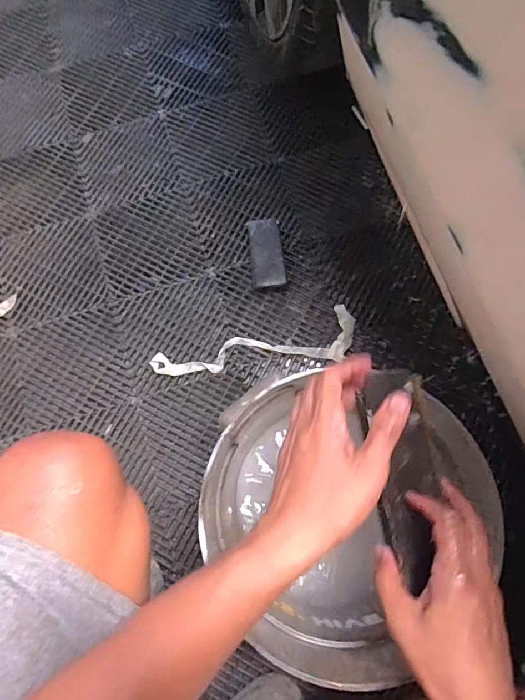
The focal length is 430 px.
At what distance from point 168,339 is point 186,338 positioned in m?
0.034

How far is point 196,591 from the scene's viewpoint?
0.952 feet

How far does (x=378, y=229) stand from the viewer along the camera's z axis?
2.796 ft

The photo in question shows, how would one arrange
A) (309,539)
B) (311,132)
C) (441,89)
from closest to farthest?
1. (309,539)
2. (441,89)
3. (311,132)

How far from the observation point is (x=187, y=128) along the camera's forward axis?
93.0 cm

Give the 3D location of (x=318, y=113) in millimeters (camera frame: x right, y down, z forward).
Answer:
(120, -502, 910)

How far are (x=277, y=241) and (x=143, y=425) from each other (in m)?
0.427

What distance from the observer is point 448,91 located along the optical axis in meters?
0.397

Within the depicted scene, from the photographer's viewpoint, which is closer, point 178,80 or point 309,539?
point 309,539

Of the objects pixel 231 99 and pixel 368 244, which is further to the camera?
pixel 231 99

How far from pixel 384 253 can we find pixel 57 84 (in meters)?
0.819

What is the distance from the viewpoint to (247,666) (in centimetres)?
68.3

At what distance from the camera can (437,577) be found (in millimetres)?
346

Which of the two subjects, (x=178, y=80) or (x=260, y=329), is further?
(x=178, y=80)

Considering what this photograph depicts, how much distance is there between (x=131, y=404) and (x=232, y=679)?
1.561ft

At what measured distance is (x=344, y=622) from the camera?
1.733 ft

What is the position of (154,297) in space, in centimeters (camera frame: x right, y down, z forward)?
(-21.1, -10.3, 83.7)

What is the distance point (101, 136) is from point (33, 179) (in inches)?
6.85

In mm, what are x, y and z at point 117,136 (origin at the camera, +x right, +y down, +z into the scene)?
(-315, -467, 933)

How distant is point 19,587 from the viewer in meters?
0.325

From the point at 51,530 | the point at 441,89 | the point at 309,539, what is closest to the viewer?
the point at 309,539

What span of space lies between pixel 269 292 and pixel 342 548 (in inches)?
18.09

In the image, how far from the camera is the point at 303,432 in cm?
34.6
